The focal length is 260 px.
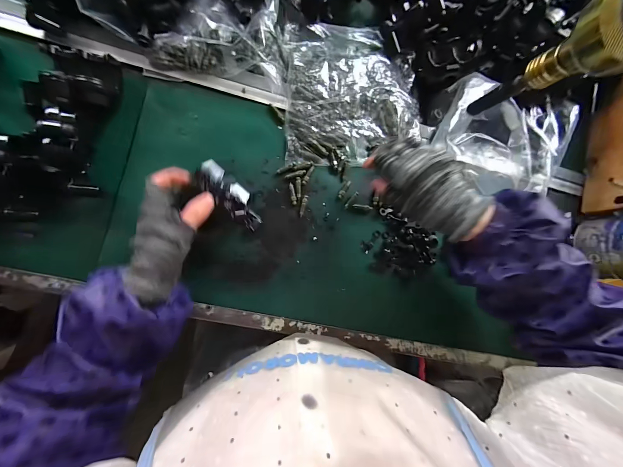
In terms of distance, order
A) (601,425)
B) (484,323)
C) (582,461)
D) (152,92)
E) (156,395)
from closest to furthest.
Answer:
(582,461) < (601,425) < (152,92) < (484,323) < (156,395)

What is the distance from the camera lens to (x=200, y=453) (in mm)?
187

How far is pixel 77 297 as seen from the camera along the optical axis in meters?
0.233

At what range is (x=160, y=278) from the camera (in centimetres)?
24.8

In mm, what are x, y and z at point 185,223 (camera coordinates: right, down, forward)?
(-123, -10, 259)

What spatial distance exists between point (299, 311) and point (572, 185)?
474 mm

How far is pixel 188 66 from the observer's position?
332mm

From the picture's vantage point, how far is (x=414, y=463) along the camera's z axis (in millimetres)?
175

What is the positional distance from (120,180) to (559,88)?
2.116 ft

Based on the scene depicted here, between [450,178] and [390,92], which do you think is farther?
[390,92]

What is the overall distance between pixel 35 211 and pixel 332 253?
346mm

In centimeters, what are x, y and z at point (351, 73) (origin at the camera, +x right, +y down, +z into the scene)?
(5.5, -21.6, 35.7)

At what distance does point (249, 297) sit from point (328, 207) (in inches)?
6.19

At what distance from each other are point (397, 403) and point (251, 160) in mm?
309

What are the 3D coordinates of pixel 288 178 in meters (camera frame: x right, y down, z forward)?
(-0.031, -0.073, 0.347)

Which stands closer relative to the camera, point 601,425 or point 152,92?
point 601,425

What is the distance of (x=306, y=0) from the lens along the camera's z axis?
0.343 meters

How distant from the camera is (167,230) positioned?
9.90 inches

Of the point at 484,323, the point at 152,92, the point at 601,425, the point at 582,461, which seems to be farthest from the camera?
the point at 484,323

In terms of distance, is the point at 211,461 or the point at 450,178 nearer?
the point at 211,461

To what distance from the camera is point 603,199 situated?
1.279 ft

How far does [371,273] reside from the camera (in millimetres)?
366

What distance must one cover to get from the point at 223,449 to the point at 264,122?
34.4 centimetres
